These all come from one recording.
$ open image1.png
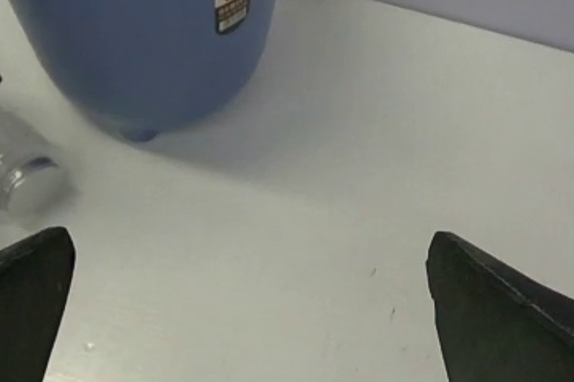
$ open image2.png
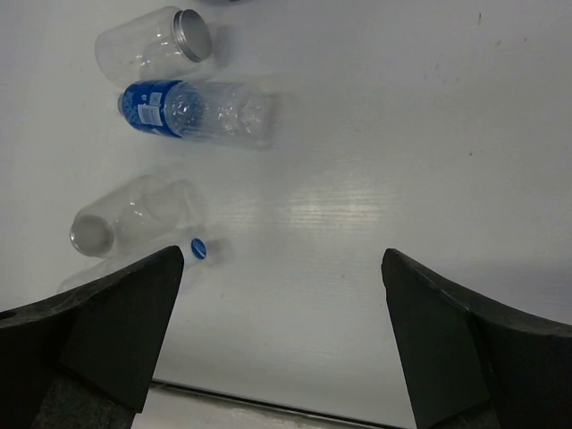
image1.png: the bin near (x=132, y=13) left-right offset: Left by 3 inches.
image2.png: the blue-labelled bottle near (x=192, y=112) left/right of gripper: Left.
